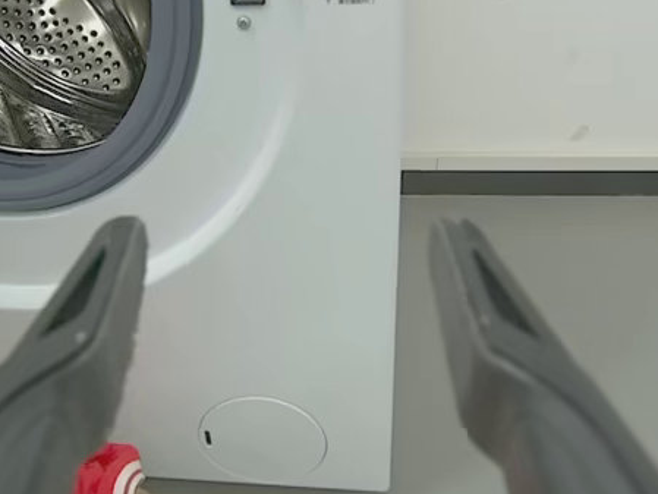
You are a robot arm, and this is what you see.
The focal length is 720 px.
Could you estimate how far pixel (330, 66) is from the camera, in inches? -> 17.9 in
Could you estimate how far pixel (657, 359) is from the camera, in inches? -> 34.7 in
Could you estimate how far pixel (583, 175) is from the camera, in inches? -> 45.5 in
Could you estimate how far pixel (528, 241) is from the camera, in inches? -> 42.9 in
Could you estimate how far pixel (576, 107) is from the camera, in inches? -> 43.1 in
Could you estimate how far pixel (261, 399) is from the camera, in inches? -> 24.7 in
